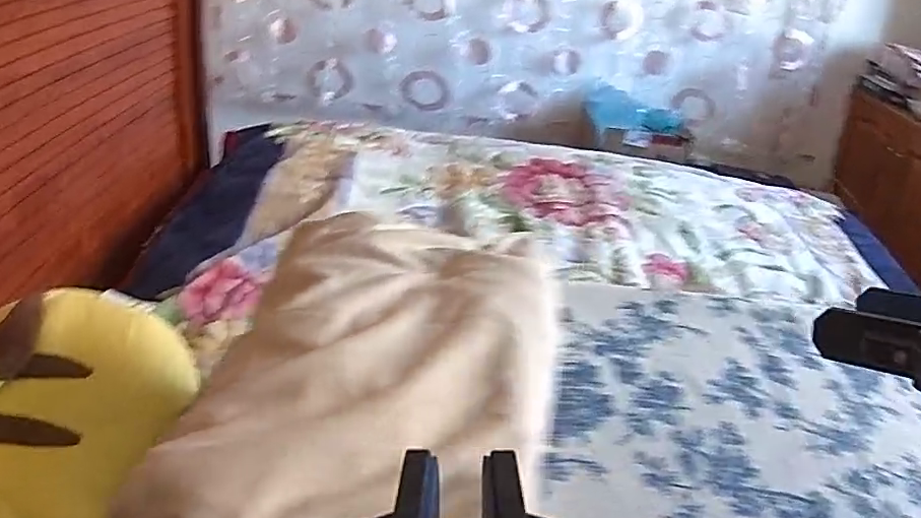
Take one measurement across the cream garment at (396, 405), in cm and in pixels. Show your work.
Real span ≈ 16.2 cm
Edges: (216, 370), (547, 435)
Span in the image = √((547 - 216)² + (435 - 370)²) = 337 px
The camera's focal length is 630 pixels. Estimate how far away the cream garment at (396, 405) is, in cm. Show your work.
Depth = focal length · real span / span in the image = 630 · 16.2 / 337 = 30.3 cm
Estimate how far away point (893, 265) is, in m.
1.191
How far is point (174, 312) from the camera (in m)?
0.665
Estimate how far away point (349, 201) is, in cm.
107.6
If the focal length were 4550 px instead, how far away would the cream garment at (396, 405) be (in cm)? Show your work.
Depth = focal length · real span / span in the image = 4550 · 16.2 / 337 = 218.7 cm
